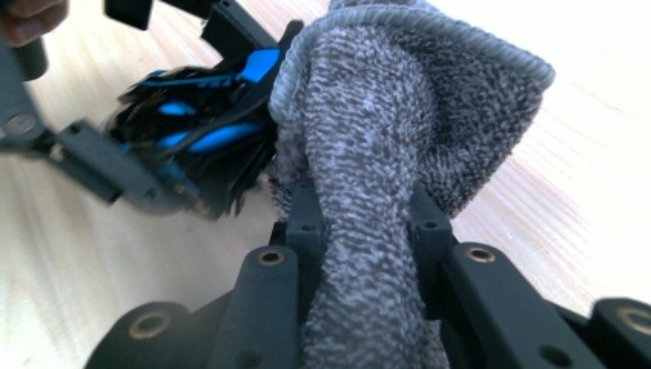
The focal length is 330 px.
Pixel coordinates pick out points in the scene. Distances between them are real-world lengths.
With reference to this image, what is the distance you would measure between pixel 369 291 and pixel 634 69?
281 millimetres

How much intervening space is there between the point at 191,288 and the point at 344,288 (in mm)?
111

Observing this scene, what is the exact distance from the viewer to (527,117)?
3.41 inches

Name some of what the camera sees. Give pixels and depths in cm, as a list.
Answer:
- grey towel (369, 154): 8.1 cm

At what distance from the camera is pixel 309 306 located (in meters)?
0.071

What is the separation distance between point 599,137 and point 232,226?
220 mm

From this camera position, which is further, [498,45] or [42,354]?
[42,354]

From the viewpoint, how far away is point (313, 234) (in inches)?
2.84

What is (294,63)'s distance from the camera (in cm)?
8.7

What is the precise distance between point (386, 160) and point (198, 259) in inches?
4.65

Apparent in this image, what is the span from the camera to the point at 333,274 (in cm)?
7.2

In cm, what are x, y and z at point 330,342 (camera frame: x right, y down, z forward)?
(0.1, 3.1, 6.6)

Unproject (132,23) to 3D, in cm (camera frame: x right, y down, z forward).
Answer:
(-8.8, -7.3, 15.1)

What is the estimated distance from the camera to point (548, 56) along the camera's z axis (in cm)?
23.9

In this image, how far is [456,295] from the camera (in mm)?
67

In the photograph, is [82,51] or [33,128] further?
[82,51]

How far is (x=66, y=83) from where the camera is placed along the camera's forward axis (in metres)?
0.228

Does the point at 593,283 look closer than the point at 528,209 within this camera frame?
Yes
